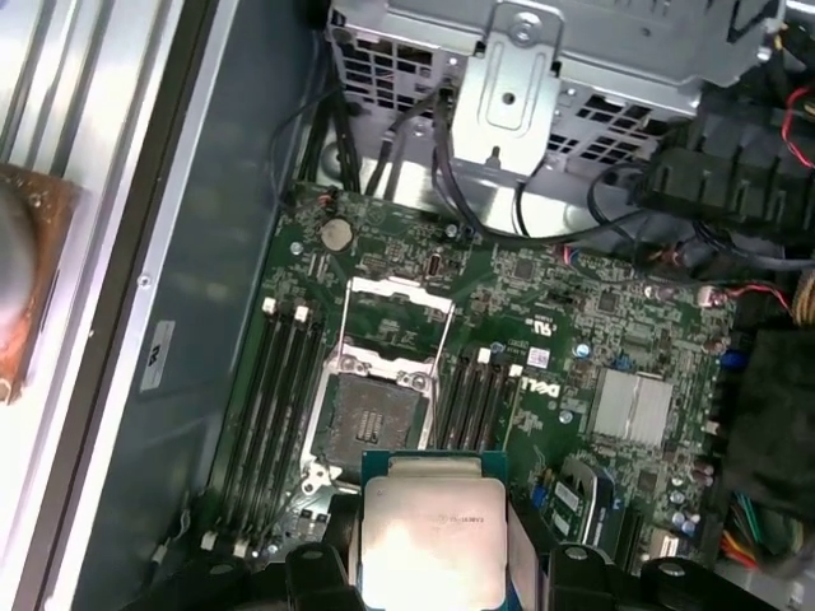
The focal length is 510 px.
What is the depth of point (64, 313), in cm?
34.3
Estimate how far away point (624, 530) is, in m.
0.32
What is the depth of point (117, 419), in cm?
17.4
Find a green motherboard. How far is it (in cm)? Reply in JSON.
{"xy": [548, 357], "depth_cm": 32.6}
